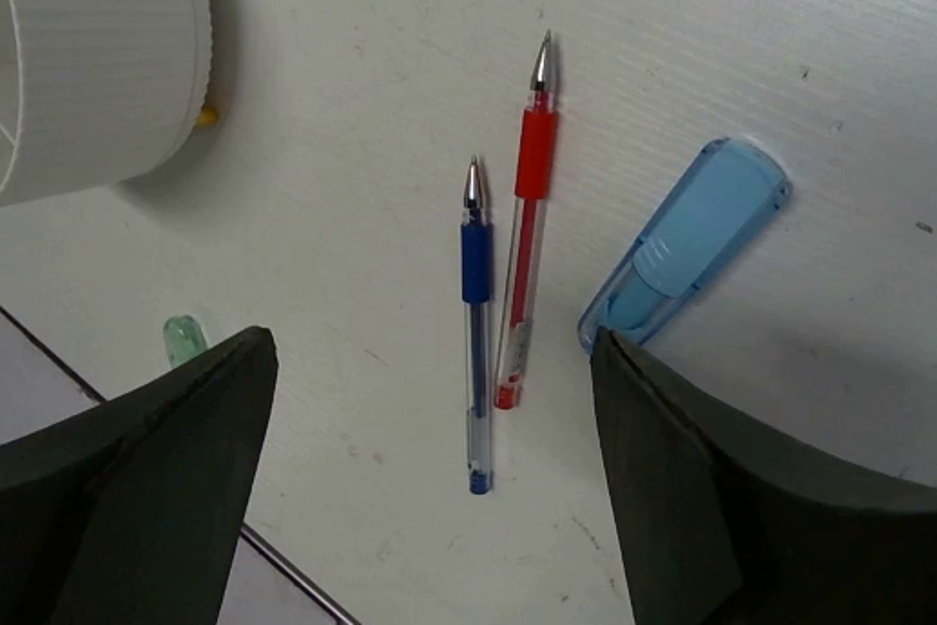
(1) Would you say the red pen at pixel <526, 247> is left or right of the gripper?
Solution: Right.
(2) Quick one: fingertip distance to the blue highlighter, in cm?
Solution: Approximately 9.8 centimeters.
(3) Which way must you shift to be aligned with the blue pen at pixel <475, 319>: left or right?
Solution: Right.
(4) how far in front of the tool tip is the red pen at pixel <526, 247>, along the approach
Measure in cm.
Solution: Approximately 8.2 centimeters.
